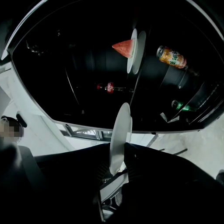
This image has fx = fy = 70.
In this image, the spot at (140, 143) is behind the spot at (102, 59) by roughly 71.5 cm.
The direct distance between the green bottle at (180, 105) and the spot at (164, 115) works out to 11.8 cm.
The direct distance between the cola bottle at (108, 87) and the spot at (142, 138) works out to 92.1 cm.
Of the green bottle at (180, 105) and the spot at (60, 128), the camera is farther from the spot at (60, 128).
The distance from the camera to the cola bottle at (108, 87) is 32.2 cm.
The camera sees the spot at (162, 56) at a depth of 14.7 cm.
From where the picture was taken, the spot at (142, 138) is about 90.3 cm away.
